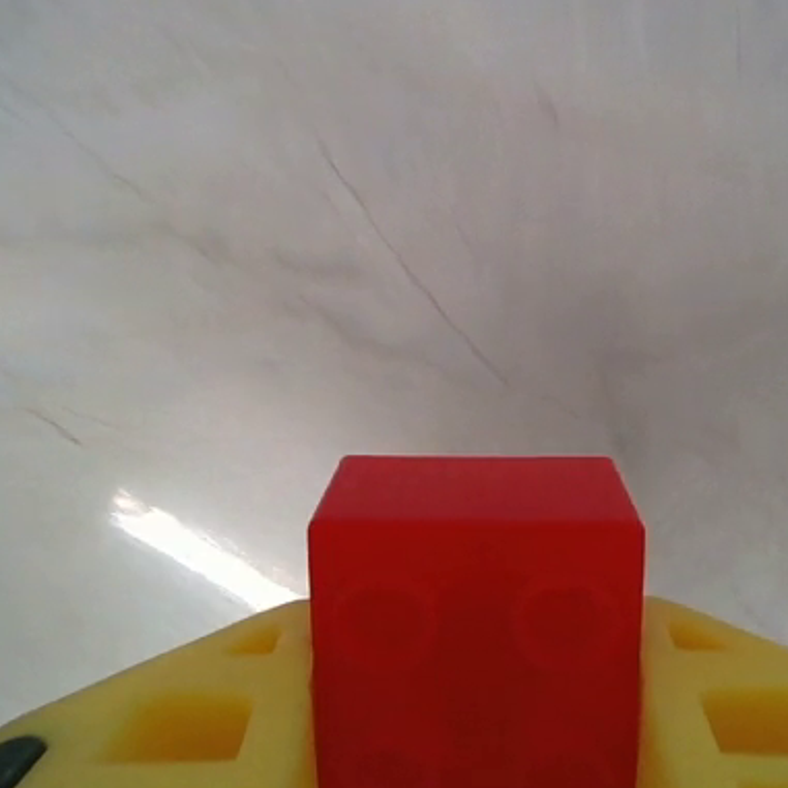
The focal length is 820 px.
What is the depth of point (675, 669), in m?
0.073
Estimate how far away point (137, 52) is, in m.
0.159
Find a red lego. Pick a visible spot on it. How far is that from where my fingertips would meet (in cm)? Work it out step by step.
Where the fingertips would meet: pixel (474, 648), depth ≈ 9.3 cm
Red lego: pixel (478, 578), depth ≈ 7.5 cm
Ahead = object depth - fingertip depth = 7.5 - 9.3 = -1.8 cm
Right of the fingertips ≈ 0.0 cm
Down from the fingertips ≈ -1.3 cm
Total distance = √(ahead² + right² + down²) = √((-1.8)² + 0.0² + (-1.3)²) = 2.2 cm
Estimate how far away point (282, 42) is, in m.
0.157
